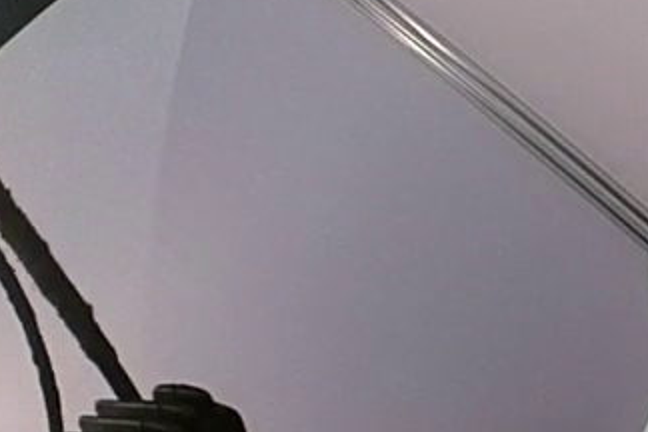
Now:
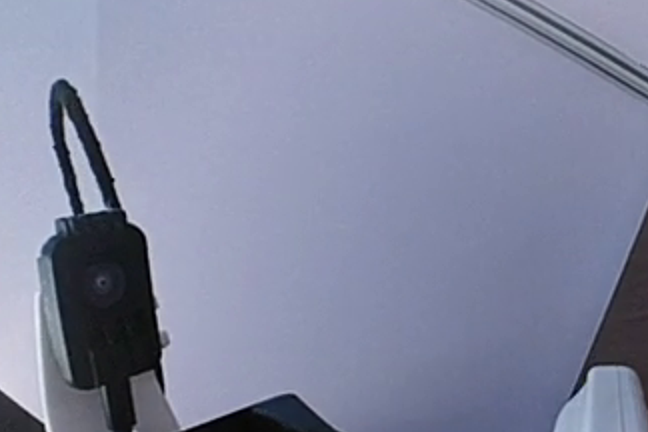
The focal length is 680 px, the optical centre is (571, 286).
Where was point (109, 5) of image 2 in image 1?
[183, 79]
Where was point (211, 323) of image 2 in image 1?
out of view
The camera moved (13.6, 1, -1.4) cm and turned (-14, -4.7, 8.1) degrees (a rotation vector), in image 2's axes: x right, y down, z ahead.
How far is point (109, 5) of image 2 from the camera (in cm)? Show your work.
In image 1: (183, 79)
Lens distortion: too large to triangulate
Estimated depth ≈ 65.6 cm
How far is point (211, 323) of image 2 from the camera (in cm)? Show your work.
In image 1: out of view, so can't triangulate
Estimated depth ≈ 67.8 cm
